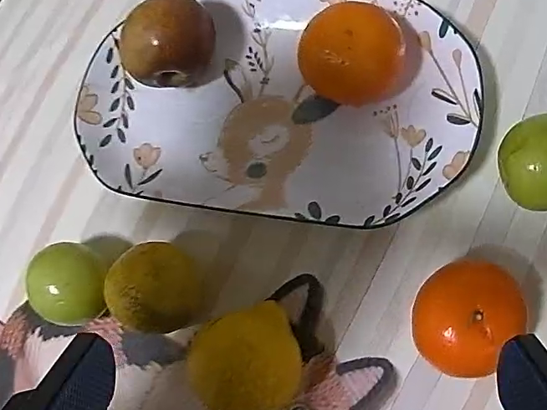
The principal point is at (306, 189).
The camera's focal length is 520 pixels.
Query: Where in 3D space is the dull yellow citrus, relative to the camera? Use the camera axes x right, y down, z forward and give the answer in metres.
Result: (-0.083, 0.049, 0.273)
